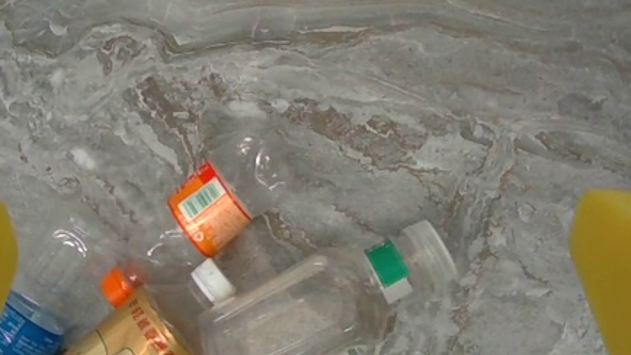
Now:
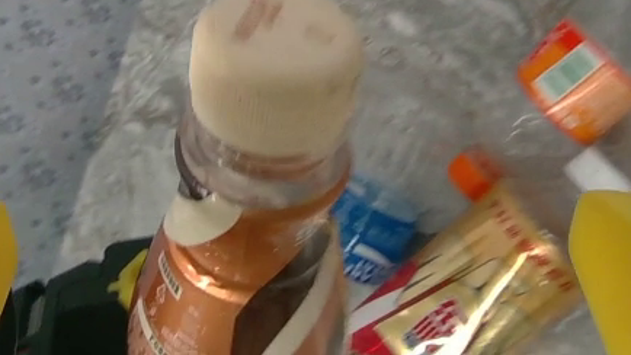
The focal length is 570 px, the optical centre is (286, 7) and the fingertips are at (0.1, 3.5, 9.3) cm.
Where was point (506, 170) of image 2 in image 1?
[146, 278]
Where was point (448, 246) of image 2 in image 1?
[89, 347]
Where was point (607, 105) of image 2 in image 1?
[224, 225]
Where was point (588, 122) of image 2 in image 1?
[210, 238]
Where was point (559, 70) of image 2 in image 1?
[195, 197]
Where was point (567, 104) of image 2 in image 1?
[198, 223]
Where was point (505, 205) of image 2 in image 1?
[140, 304]
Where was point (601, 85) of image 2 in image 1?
[221, 209]
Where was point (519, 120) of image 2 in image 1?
[163, 235]
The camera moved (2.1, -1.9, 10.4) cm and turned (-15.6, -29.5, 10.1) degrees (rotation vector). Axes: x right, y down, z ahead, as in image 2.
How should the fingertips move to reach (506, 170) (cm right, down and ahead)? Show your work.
Match in image 1: (146, 278)
Lens distortion: small
Corrected for the turn = (146, 278) rotated by (15.6, 29.5, -10.1) degrees = (480, 101)
Parallax in y = 101 - 170 = -69 px
Pixels from centre = 101 - 7 = 94 px
Depth = (focal length * move down - pixels from centre * move ahead) / parallax = (570 * (-1.9) - 94 * 10.4) / (-69) = (-1083 - 977.6) / (-69) = -2060.6 / (-69) = 29.9 cm
Right of the camera = (x - centre x) * depth / focal length = (506 - 286) * 29.9 / 570 = 11.5 cm
Down from the camera = (y - centre y) * depth / focal length = (170 - 7) * 29.9 / 570 = 8.6 cm
Offset = (right, down, depth) - fingertips = (11.5, 8.6, 29.9) - (0.1, 3.5, 9.3) = (11.4, 5.1, 20.6) cm
Between the fingers? no
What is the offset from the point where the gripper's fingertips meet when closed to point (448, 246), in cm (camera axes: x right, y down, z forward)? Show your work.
Match in image 1: (89, 347)
Lens distortion: small
Corrected for the turn = (89, 347) rotated by (15.6, 29.5, -10.1) degrees = (438, 157)
Parallax in y = 157 - 246 = -89 px
Pixels from centre = 157 - 7 = 150 px
Depth = (focal length * move down - pixels from centre * move ahead) / parallax = (570 * (-1.9) - 150 * 10.4) / (-89) = (-1083 - 1560) / (-89) = -2643 / (-89) = 29.7 cm
Right of the camera = (x - centre x) * depth / focal length = (448 - 286) * 29.7 / 570 = 8.4 cm
Down from the camera = (y - centre y) * depth / focal length = (246 - 7) * 29.7 / 570 = 12.5 cm
Offset = (right, down, depth) - fingertips = (8.4, 12.5, 29.7) - (0.1, 3.5, 9.3) = (8.3, 9.0, 20.4) cm
Between the fingers? no
